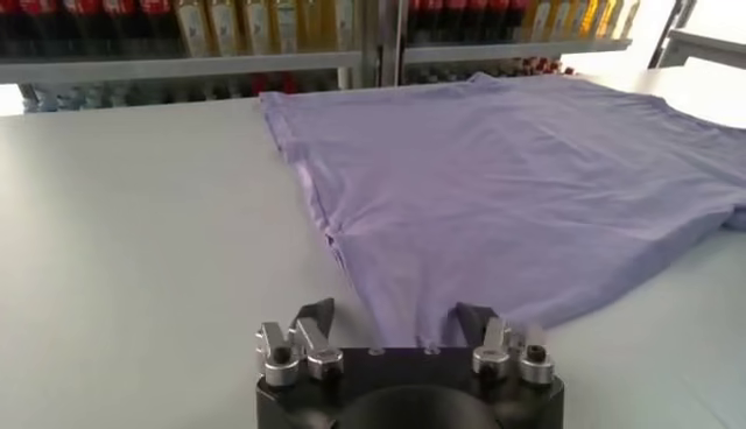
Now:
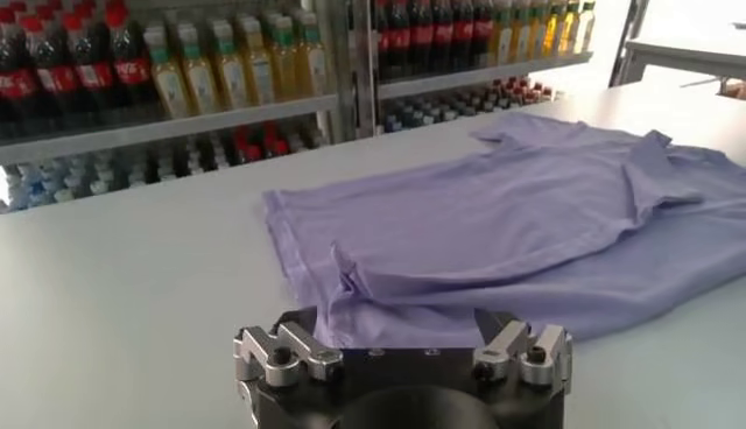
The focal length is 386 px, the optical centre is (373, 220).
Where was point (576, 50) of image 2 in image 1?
[614, 36]
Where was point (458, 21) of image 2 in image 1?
out of view
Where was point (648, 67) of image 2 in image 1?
[690, 59]
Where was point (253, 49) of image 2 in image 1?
out of view
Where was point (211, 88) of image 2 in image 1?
[233, 28]
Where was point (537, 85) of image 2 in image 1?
[569, 70]
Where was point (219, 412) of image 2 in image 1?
[203, 314]
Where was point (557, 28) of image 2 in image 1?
[598, 9]
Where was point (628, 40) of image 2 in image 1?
[673, 29]
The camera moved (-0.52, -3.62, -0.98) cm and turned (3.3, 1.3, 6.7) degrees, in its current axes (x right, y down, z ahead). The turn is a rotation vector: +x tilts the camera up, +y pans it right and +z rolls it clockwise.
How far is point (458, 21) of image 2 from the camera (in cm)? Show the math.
Same point in image 1: out of view, so can't triangulate
Depth by eye ≈ 112.5 cm
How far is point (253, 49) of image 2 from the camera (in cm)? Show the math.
Same point in image 1: out of view, so can't triangulate
Depth by eye ≈ 93.7 cm
